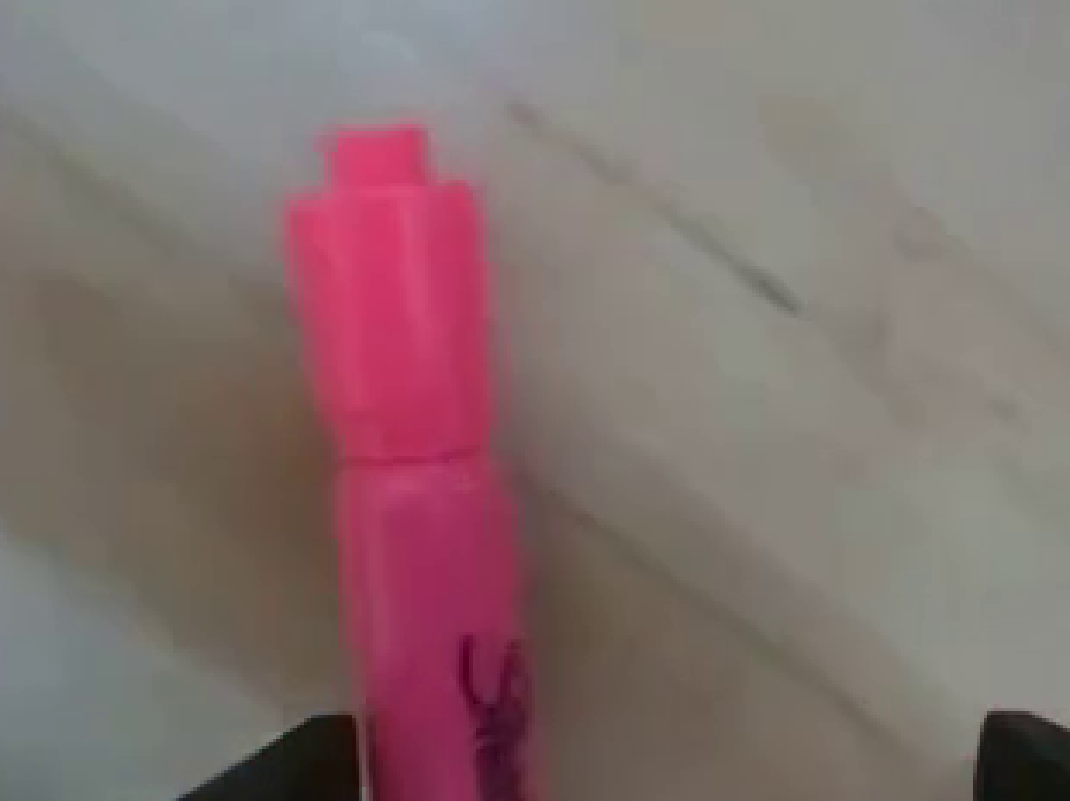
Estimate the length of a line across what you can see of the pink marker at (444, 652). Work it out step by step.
Actual span ~ 1.6 cm
Endpoints: (352, 664), (523, 642)
Span in pixels = sqrt((523 - 352)**2 + (664 - 642)**2) = 172 px
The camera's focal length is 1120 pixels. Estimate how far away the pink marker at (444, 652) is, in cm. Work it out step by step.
Depth = focal length * actual span / span in pixels = 1120 * 1.6 / 172 = 10.4 cm
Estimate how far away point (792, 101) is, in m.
0.113
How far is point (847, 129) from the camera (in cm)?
11.4
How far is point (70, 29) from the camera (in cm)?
10.4
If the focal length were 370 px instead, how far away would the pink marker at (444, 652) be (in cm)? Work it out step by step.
Depth = focal length * actual span / span in pixels = 370 * 1.6 / 172 = 3.4 cm
